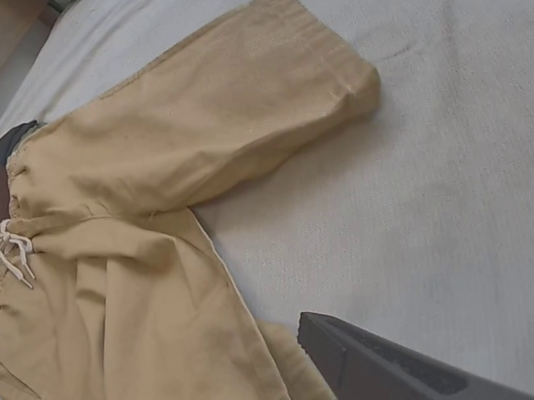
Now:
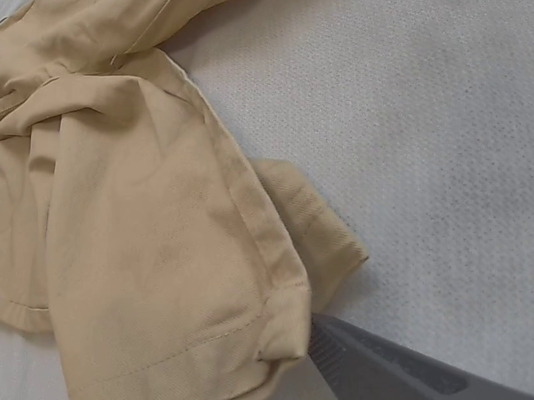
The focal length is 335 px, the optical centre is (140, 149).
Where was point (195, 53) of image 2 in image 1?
[218, 216]
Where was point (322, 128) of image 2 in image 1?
[313, 302]
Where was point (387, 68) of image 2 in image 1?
[361, 261]
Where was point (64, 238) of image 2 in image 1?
[119, 368]
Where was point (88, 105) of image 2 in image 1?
[131, 255]
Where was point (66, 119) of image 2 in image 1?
[112, 262]
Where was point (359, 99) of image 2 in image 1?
[340, 283]
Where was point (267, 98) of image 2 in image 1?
[275, 271]
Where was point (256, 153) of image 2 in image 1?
[266, 314]
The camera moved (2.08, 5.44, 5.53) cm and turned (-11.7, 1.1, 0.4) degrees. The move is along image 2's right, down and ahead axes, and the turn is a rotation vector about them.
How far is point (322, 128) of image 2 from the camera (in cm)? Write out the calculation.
Same point in image 1: (313, 302)
Lens distortion: too large to triangulate
Depth by eye ~ 11.6 cm
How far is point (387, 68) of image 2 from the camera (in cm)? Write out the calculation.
Same point in image 1: (361, 261)
Lens distortion: too large to triangulate
Depth by eye ~ 10.3 cm
